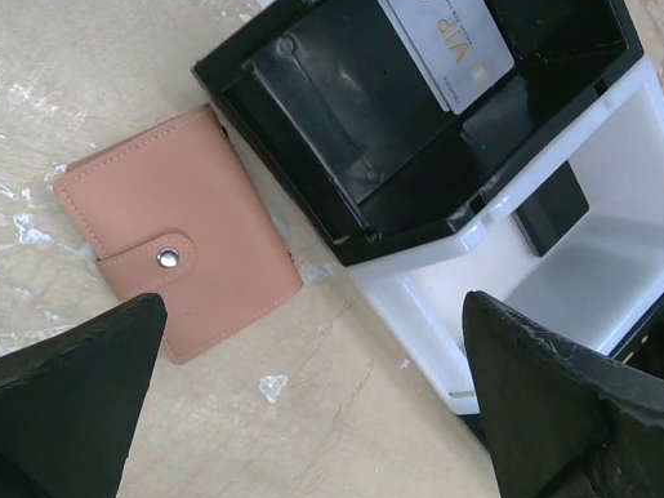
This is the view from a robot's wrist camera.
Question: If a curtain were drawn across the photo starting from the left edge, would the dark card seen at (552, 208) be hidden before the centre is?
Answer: no

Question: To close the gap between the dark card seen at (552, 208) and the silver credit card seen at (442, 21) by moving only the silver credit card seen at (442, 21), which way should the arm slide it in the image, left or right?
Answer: right

